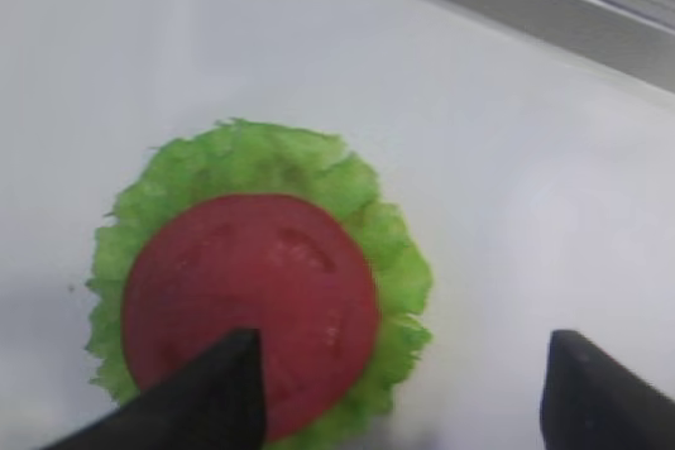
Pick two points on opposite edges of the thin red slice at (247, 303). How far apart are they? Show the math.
Actual size ≈ 8.2 cm
Opposite edges: (137, 259), (369, 353)
Apparent size = √((369 - 137)² + (353 - 259)²) = 250 px
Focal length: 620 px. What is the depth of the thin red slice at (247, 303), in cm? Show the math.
Depth = focal length · actual size / apparent size = 620 · 8.2 / 250 = 20.3 cm
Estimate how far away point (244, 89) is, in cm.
22.9
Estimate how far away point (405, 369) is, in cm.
20.4
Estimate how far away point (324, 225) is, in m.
0.198
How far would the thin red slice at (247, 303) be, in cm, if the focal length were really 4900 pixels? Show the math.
Depth = focal length · actual size / apparent size = 4900 · 8.2 / 250 = 160.7 cm
